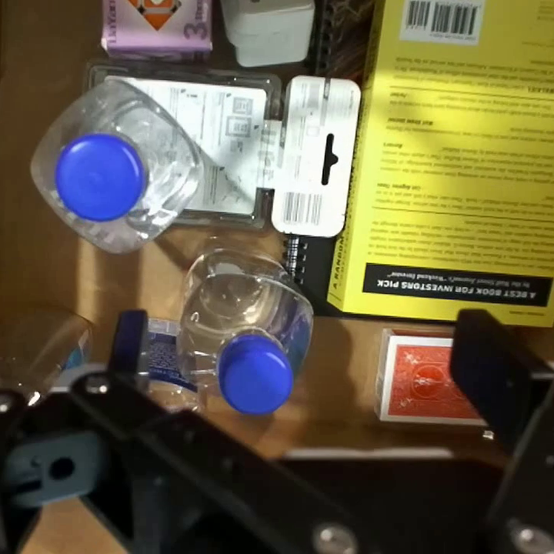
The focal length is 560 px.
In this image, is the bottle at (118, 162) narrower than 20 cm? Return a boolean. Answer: True
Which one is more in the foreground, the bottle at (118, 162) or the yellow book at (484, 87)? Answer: bottle
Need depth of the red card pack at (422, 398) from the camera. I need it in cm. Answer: 40
